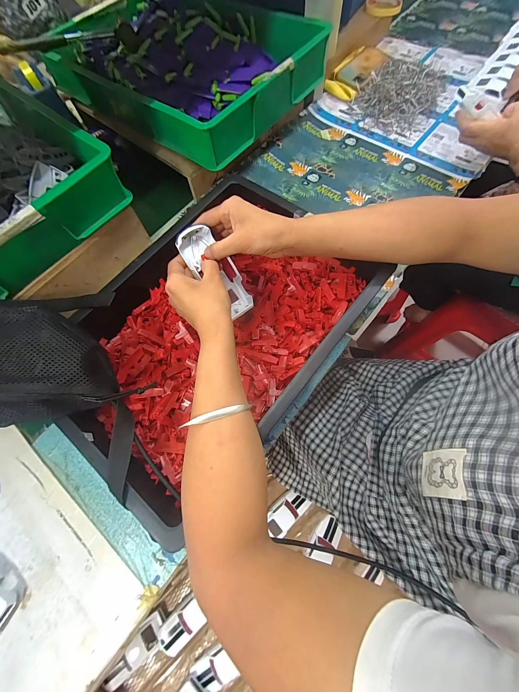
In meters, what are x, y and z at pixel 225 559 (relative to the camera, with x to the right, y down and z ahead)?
(-0.026, 0.165, 0.190)

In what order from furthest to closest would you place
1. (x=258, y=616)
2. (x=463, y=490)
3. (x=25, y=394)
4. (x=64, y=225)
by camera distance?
(x=64, y=225), (x=25, y=394), (x=463, y=490), (x=258, y=616)

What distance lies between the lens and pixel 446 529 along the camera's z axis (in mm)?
191

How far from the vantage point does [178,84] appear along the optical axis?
0.526 m

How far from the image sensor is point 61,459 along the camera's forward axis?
373 millimetres

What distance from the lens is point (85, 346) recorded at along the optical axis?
0.972 ft

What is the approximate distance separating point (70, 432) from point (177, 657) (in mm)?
503

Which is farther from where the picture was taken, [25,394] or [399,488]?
[399,488]

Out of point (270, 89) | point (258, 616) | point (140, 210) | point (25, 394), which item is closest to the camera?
point (258, 616)

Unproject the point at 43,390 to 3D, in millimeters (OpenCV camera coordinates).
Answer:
(-231, 49, 269)

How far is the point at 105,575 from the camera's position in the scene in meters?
0.316

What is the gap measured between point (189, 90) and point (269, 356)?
21.95 inches

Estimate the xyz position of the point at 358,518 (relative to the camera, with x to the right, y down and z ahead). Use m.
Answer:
(0.155, 0.271, 0.393)

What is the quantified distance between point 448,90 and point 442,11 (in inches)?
15.06

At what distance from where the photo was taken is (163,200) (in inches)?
29.22

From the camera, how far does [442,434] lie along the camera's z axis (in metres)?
0.230

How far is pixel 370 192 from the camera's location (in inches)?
20.93

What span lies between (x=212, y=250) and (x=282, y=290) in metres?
0.135

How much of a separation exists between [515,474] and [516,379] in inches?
2.47

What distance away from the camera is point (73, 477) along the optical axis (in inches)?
14.28

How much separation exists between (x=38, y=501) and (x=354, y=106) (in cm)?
99.6

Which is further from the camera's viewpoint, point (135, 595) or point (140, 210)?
point (140, 210)
